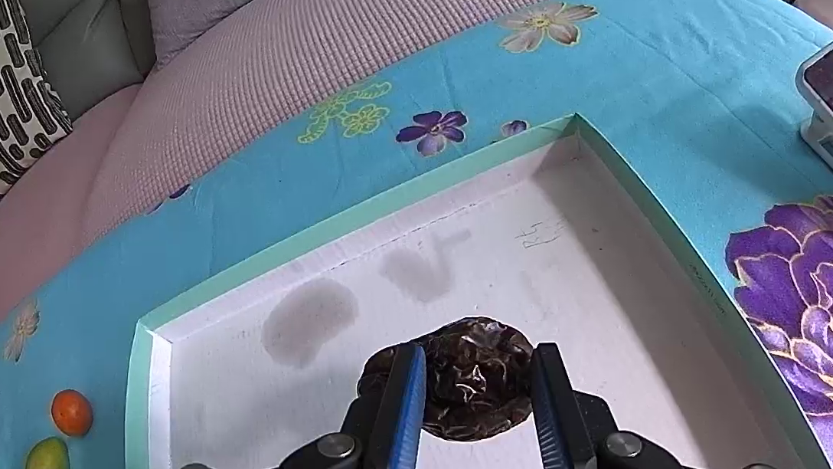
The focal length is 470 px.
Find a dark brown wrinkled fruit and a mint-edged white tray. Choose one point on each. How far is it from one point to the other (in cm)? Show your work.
Dark brown wrinkled fruit: pixel (476, 358), depth ≈ 12.1 cm
Mint-edged white tray: pixel (540, 233), depth ≈ 22.9 cm
Gap across the image ≈ 4.7 cm
Depth gap = 22.9 - 12.1 = 10.8 cm
Distance = sqrt(gap across the image^2 + depth gap^2) = sqrt(4.7^2 + 10.8^2) = 11.8 cm
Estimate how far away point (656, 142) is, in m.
0.242
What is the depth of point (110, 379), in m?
0.255
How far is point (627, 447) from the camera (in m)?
0.075
